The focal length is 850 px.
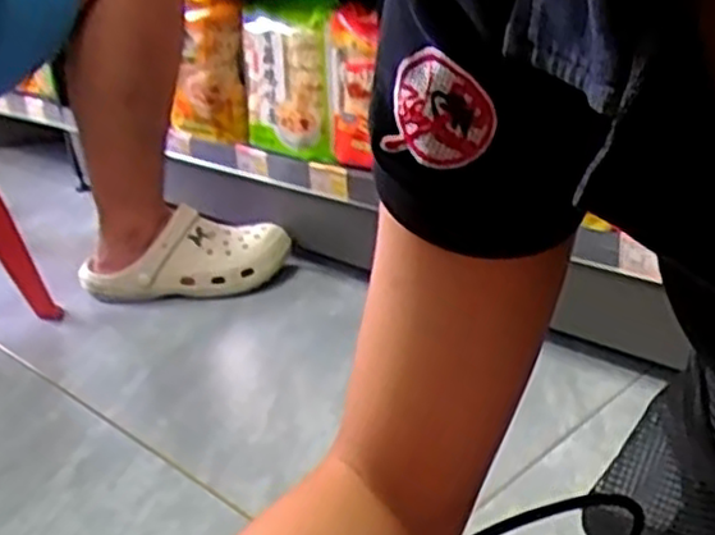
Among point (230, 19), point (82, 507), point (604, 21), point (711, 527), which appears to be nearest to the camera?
point (604, 21)

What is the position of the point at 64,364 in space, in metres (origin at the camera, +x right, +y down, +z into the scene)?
(-0.367, 0.122, 1.088)

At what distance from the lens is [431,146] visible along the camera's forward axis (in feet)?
0.939

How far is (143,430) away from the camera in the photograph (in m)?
0.919

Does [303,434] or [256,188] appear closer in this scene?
[303,434]

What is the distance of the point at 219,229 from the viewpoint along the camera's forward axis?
1.272 metres

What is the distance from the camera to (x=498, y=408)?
1.129ft

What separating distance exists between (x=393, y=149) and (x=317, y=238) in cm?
98.3

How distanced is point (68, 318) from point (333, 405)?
518 mm

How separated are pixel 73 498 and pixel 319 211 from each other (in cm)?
60.1

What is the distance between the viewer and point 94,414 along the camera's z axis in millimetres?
951

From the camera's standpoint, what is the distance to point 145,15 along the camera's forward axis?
1186mm

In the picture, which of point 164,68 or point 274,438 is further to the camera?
point 164,68

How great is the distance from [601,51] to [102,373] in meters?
0.937

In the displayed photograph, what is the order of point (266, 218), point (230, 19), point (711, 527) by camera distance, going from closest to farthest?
point (711, 527), point (266, 218), point (230, 19)

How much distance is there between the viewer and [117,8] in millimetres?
1174

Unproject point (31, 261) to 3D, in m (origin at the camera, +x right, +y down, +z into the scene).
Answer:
(-0.509, -0.009, 1.360)

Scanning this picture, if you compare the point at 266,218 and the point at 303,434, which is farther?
the point at 266,218

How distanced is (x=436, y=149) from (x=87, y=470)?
675 millimetres

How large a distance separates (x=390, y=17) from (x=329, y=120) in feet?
3.217

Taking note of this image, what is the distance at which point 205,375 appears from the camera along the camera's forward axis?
1.020 meters

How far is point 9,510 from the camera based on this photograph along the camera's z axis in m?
0.795

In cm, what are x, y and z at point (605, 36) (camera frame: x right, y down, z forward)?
(5.9, -5.5, 20.3)
